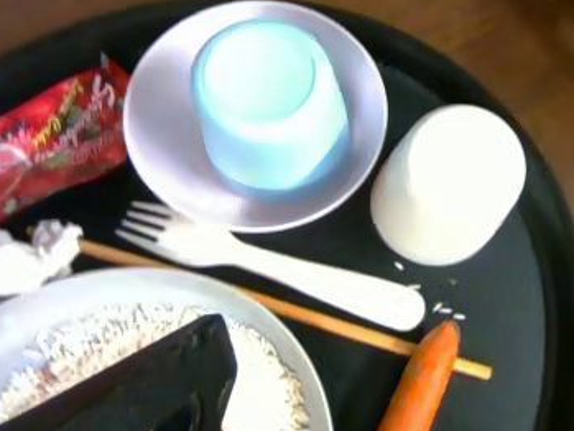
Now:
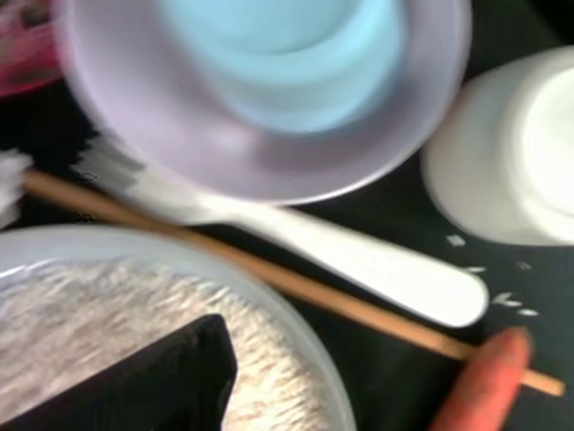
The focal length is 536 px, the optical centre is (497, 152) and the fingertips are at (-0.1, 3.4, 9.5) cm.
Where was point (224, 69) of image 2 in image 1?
[237, 132]
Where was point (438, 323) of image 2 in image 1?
[390, 329]
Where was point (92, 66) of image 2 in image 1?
[141, 151]
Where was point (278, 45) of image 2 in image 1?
[268, 116]
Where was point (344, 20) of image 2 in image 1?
[307, 101]
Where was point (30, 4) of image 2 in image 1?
[84, 126]
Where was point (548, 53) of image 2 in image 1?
[433, 111]
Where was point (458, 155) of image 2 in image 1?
[389, 192]
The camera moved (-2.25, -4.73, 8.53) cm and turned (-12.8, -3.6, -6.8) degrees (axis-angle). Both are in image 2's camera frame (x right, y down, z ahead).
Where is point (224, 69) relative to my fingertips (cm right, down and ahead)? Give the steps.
In image 1: (237, 132)
Lens distortion: small
Corrected for the turn = (237, 132) rotated by (12.8, 3.6, 6.8) degrees = (279, -18)
Parallax in y = -18 − 69 = -87 px
Pixels from centre = -18 − 152 = -170 px
Depth = (focal length × move down − pixels from centre × move ahead) ÷ parallax = (536 × (-4.73) − (-170) × 8.53) ÷ (-87) = (-2535.28 − (-1450.1)) ÷ (-87) = -1085.18 ÷ (-87) = 12.5 cm
Right of the camera = (x − centre x) × depth ÷ focal length = (224 − 497) × 12.5 ÷ 536 = -6.4 cm
Down from the camera = (y − centre y) × depth ÷ focal length = (69 − 152) × 12.5 ÷ 536 = -1.9 cm
Offset = (right, down, depth) − fingertips = (-6.4, -1.9, 12.5) − (-0.1, 3.4, 9.5) = (-6.3, -5.3, 3.0) cm
Would closing now pinch that exact spot? no
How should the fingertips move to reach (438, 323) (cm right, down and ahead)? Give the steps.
In image 1: (390, 329)
Lens distortion: small
Corrected for the turn = (390, 329) rotated by (12.8, 3.6, 6.8) degrees = (416, 191)
Parallax in y = 191 − 323 = -132 px
Pixels from centre = 191 − 152 = 39 px
Depth = (focal length × move down − pixels from centre × move ahead) ÷ parallax = (536 × (-4.73) − 39 × 8.53) ÷ (-132) = (-2535.28 − 332.67) ÷ (-132) = -2867.95 ÷ (-132) = 21.7 cm
Right of the camera = (x − centre x) × depth ÷ focal length = (438 − 497) × 21.7 ÷ 536 = -2.4 cm
Down from the camera = (y − centre y) × depth ÷ focal length = (323 − 152) × 21.7 ÷ 536 = 6.9 cm
Offset = (right, down, depth) − fingertips = (-2.4, 6.9, 21.7) − (-0.1, 3.4, 9.5) = (-2.3, 3.5, 12.2) cm
Would closing now pinch that exact spot? no
